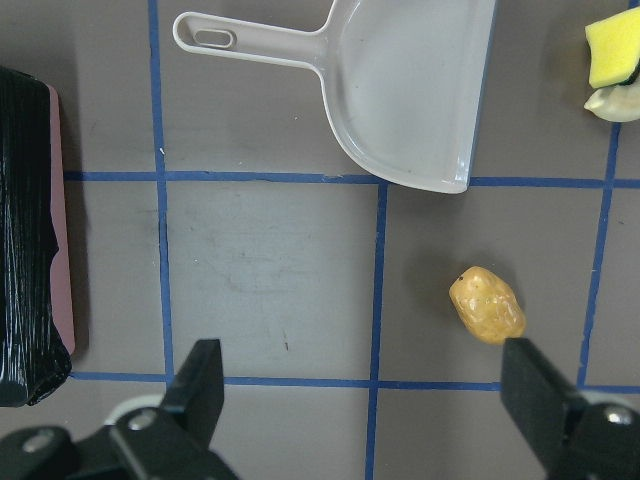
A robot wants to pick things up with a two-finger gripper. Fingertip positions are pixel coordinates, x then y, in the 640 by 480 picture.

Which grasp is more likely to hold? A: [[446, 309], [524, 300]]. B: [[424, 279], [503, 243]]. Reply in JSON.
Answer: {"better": "A", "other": "slips"}

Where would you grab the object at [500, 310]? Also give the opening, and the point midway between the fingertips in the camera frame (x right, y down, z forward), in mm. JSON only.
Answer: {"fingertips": [[448, 317], [517, 284]], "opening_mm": 80, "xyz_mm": [164, 67, 498]}

